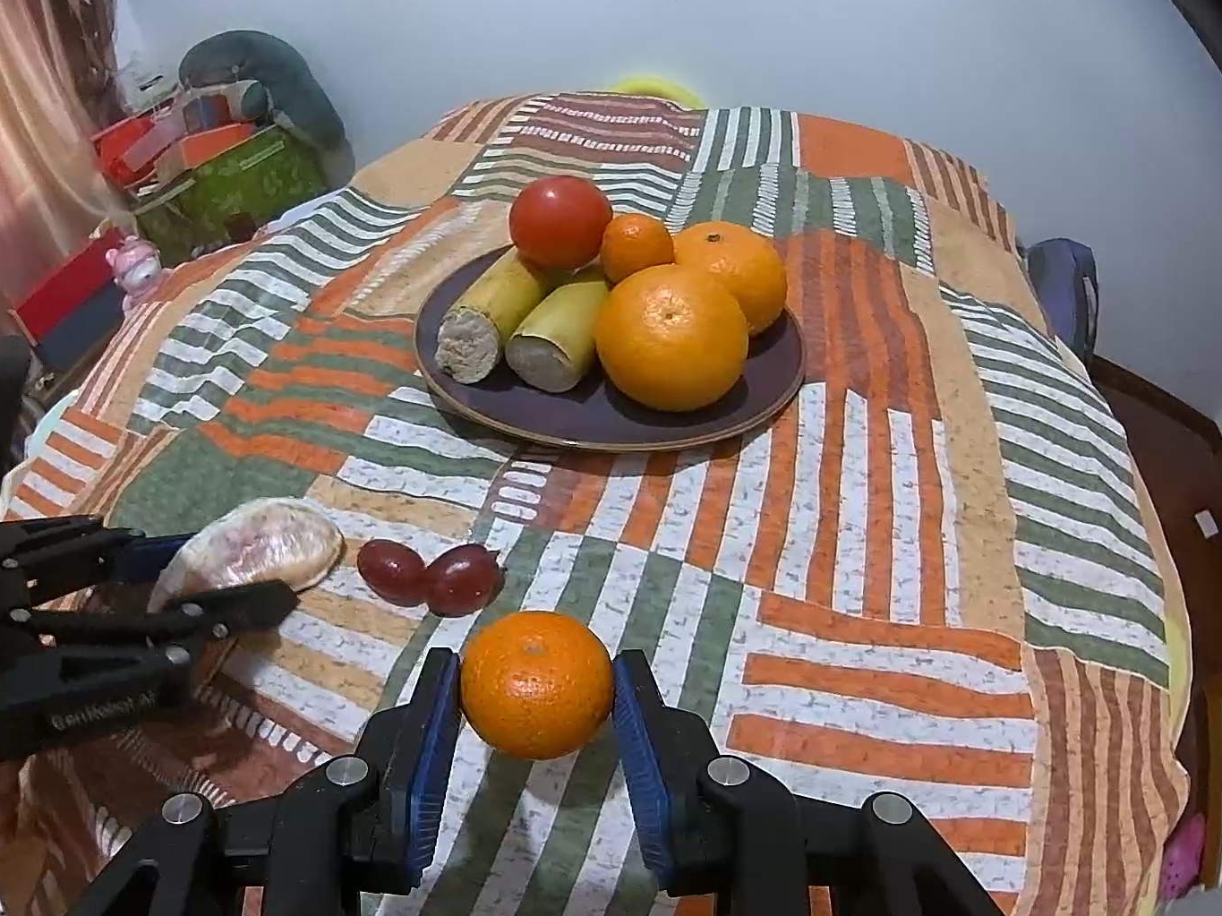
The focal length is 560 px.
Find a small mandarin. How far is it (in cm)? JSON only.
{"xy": [537, 685], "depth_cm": 10.5}
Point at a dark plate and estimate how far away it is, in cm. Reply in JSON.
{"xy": [779, 380], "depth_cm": 22.7}
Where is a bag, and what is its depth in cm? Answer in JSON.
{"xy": [217, 154], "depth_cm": 103.0}
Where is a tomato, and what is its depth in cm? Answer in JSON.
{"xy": [559, 222], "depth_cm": 21.9}
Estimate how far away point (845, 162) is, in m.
0.355
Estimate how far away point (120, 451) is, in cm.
31.2
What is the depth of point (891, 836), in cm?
5.6
